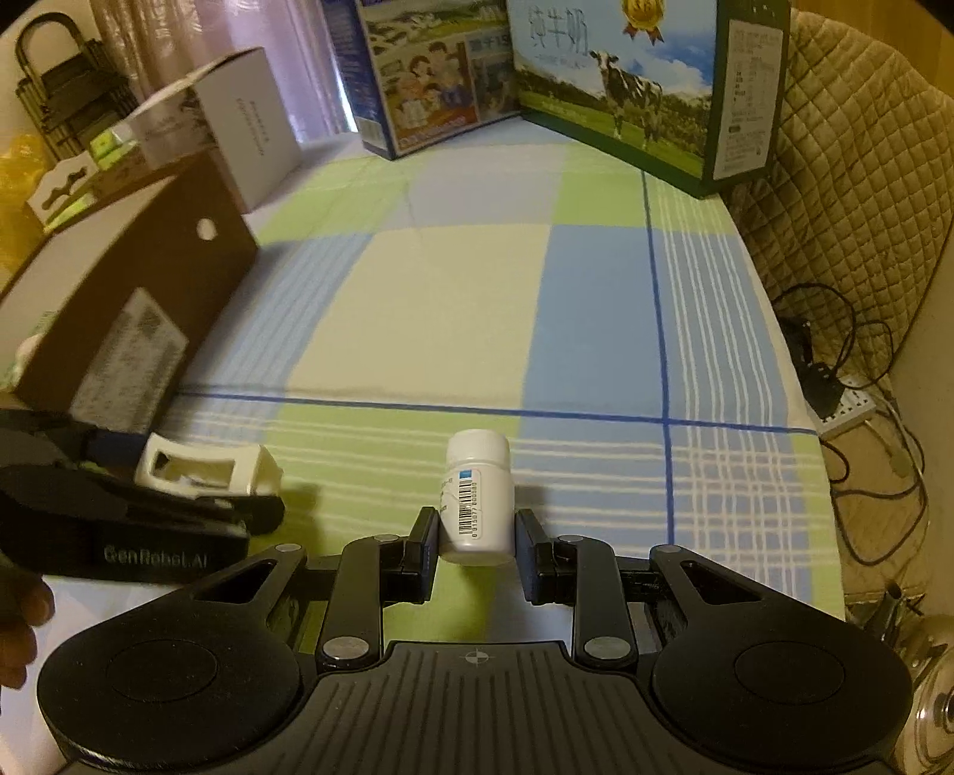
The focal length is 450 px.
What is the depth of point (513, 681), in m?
0.052
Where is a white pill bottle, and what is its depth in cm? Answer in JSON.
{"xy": [478, 483], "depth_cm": 14.1}
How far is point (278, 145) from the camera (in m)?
0.443
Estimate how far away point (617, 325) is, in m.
0.254
